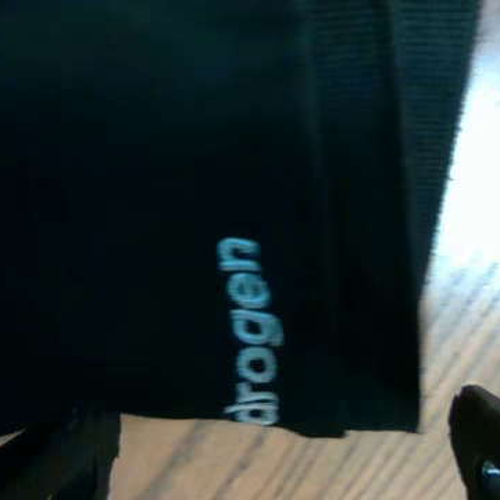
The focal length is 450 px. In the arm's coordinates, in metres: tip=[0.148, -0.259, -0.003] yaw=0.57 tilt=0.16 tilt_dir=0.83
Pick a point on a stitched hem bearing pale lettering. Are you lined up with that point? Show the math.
Stitched hem bearing pale lettering: pixel (243, 327)
Going straight down, the gripper lands at: (282, 410)
Offset right in the picture ≈ -0.008 m
Offset up in the picture ≈ 0.025 m
Picture right, in the arm's axes = (cos(yaw), sin(yaw)) = (cos(0.57), sin(0.57)) = (0.842, 0.540)
Picture up, in the arm's axes = (-sin(yaw), cos(yaw)) = (-0.540, 0.842)
Move = offset right × picture right + offset up × picture up = -0.008 × (0.842, 0.540) + 0.025 × (-0.540, 0.842) = (-0.020, 0.017) m
New position = tip + move = (0.148, -0.259) + (-0.020, 0.017) = (0.128, -0.242) m
Length of the move = √((-0.020)² + 0.017²) = 0.026 m
Lined up (within 0.02 m)? 0.026 ≥ 0.02, so no
